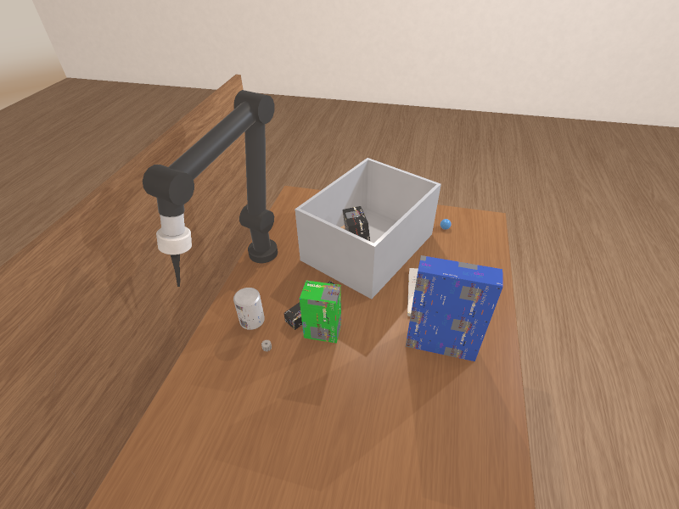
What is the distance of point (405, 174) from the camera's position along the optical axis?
143.2cm

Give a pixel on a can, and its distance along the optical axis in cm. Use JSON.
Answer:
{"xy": [249, 308], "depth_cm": 114.0}

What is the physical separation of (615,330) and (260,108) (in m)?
2.209

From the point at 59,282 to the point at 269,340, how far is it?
0.522 metres

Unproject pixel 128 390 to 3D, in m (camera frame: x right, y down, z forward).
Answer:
(-0.590, 0.381, 1.145)

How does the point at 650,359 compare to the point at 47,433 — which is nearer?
the point at 47,433

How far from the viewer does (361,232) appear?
1.322 metres

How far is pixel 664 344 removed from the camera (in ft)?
7.085

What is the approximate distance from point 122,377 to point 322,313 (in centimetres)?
57.5

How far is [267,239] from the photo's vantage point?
4.563 ft

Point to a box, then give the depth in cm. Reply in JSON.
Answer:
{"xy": [321, 310], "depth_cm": 108.3}

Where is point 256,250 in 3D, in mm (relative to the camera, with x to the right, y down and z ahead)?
(-284, -13, 1406)

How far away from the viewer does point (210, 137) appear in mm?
1026

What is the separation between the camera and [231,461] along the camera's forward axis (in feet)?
3.061

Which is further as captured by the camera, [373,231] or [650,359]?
[650,359]

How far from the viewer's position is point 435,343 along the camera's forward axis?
1.111 m

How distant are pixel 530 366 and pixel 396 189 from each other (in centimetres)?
124.7

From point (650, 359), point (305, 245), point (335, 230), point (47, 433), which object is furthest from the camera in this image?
point (650, 359)

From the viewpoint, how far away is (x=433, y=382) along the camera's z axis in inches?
42.29
